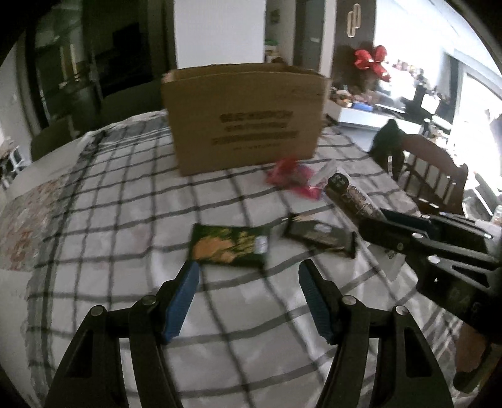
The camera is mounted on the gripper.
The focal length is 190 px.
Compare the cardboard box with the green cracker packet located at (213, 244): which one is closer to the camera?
green cracker packet
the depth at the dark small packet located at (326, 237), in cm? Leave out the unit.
20.3
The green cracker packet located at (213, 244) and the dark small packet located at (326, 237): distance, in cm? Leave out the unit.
12.4
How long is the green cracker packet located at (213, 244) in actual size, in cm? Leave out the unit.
8.4
